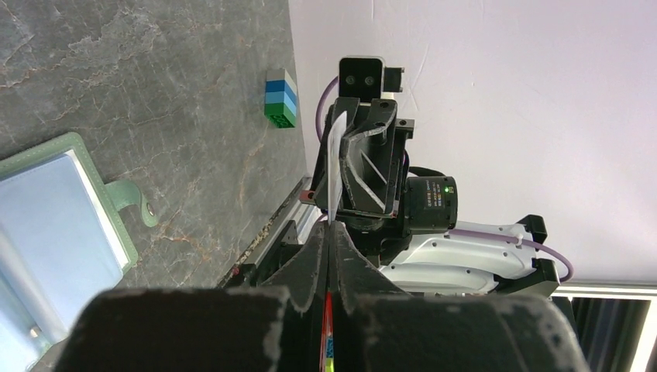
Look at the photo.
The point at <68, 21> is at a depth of 20.9 cm.
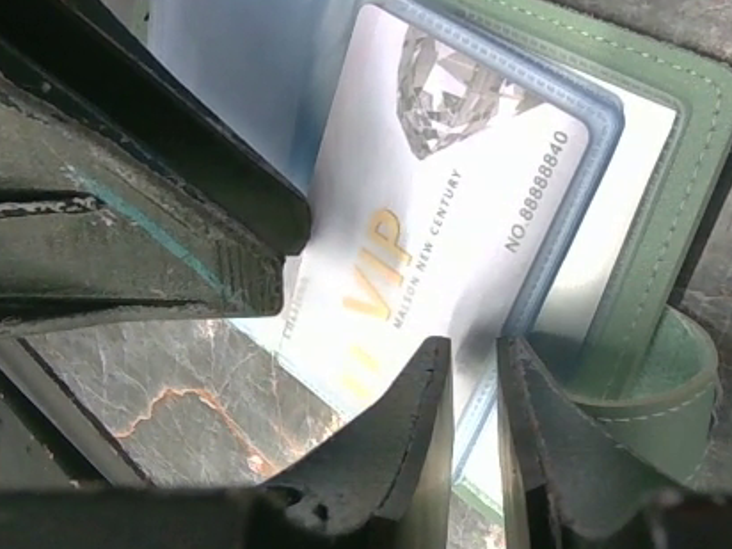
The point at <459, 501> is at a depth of 17.3 cm.
